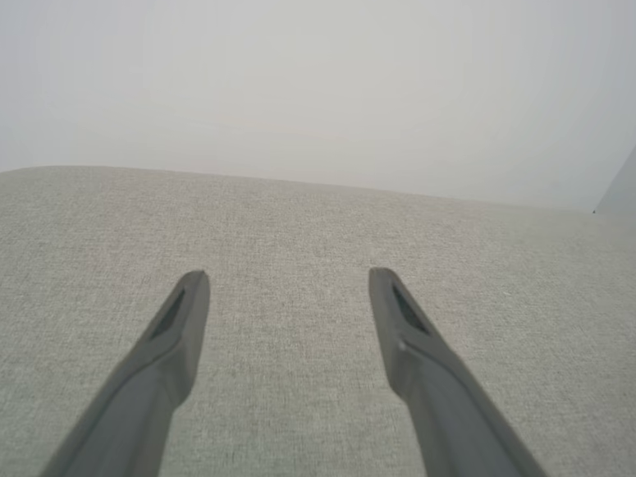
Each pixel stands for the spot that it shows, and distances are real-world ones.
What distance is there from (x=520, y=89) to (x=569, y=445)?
0.524m

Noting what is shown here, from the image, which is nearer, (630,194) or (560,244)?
(560,244)

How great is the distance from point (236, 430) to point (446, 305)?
16.0cm

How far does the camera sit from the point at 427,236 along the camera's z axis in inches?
13.95

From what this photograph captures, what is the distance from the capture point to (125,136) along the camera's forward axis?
555mm

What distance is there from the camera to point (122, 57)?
496mm

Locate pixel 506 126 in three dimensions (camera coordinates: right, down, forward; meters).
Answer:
(0.288, -0.173, 0.622)

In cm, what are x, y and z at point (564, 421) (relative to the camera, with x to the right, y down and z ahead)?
(13.1, 9.7, 22.4)

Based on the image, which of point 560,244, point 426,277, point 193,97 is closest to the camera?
point 426,277

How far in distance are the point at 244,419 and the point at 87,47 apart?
511 mm

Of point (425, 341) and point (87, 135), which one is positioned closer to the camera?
point (425, 341)

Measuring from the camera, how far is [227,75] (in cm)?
52.6

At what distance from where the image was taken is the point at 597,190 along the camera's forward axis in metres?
0.714

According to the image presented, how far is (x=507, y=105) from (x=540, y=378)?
480mm

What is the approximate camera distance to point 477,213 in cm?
41.4

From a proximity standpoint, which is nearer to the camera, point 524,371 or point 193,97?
point 524,371

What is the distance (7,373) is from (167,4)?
1.476 ft

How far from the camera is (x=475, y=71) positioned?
22.32 inches

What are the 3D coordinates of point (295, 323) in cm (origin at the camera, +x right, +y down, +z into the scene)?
(-1.4, 5.1, 24.9)

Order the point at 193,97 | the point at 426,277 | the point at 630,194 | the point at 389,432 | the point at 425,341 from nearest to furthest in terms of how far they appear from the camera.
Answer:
the point at 425,341 → the point at 389,432 → the point at 426,277 → the point at 193,97 → the point at 630,194

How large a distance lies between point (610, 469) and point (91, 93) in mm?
630

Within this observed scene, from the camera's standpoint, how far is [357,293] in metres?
0.277

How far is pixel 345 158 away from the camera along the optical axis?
0.618 metres
